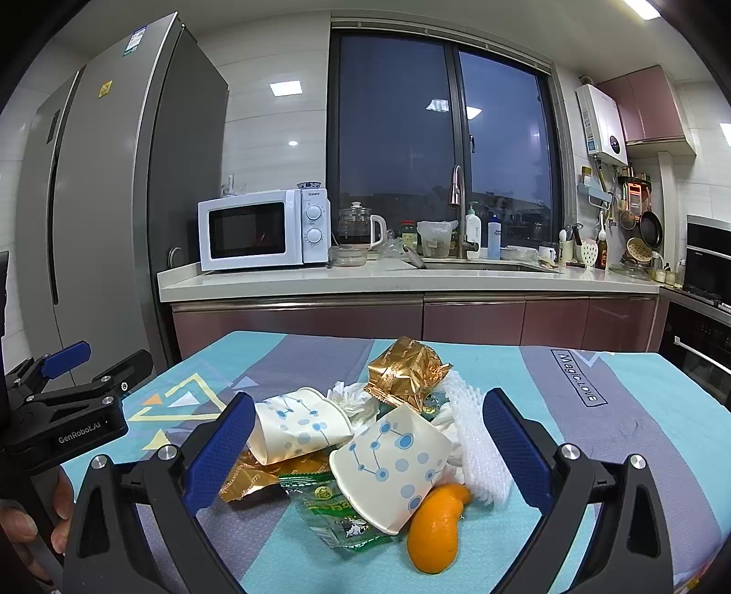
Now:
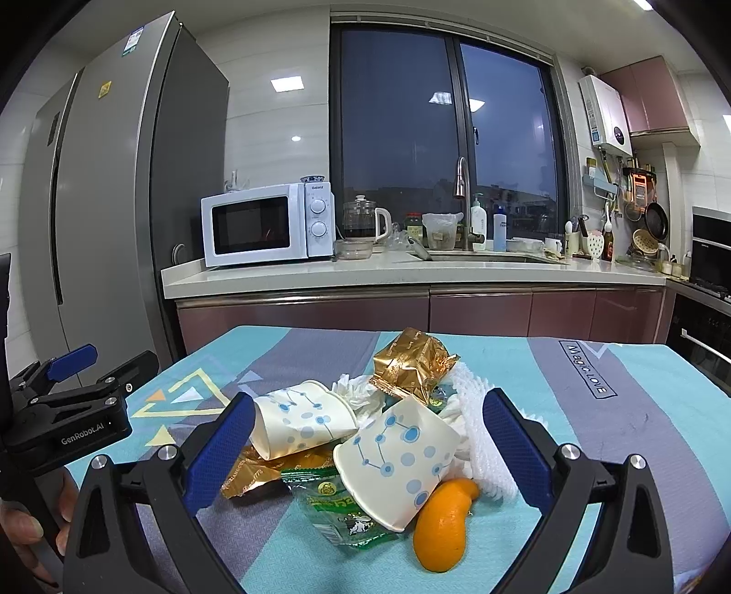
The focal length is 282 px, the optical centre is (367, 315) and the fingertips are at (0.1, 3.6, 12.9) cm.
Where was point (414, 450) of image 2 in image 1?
[408, 456]
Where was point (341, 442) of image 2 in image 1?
[336, 448]
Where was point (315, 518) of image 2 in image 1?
[312, 521]
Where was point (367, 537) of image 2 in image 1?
[362, 540]
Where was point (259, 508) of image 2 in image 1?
[256, 511]
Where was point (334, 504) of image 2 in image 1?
[331, 508]
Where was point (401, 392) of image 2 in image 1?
[395, 400]
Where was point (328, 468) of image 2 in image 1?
[324, 473]
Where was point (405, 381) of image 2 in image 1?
[399, 389]
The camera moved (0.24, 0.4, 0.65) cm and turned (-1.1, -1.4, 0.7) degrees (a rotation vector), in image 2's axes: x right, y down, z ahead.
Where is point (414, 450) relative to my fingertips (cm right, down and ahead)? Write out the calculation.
Same point in image 1: (408, 456)
Lens distortion: too large to triangulate
Depth by eye ≈ 15.8 cm
Right of the camera ≈ 2.9 cm
Down from the camera ≈ 8.3 cm
Offset = (right, down, depth) - fingertips = (2.9, 8.3, 15.8) - (0.1, 3.6, 12.9) = (2.8, 4.7, 2.9) cm
Between the fingers? no
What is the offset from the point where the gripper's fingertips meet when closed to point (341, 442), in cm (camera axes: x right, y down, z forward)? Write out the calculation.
Same point in image 1: (336, 448)
Lens distortion: small
Corrected for the turn = (336, 448) rotated by (1.1, 1.4, -0.7) degrees = (345, 441)
Disparity in x = 345 - 341 = 4 px, too small to triangulate
Depth by eye ≈ 22.2 cm
Right of the camera ≈ -2.2 cm
Down from the camera ≈ 10.8 cm
Offset = (right, down, depth) - fingertips = (-2.2, 10.8, 22.2) - (0.1, 3.6, 12.9) = (-2.3, 7.2, 9.3) cm
Between the fingers? no
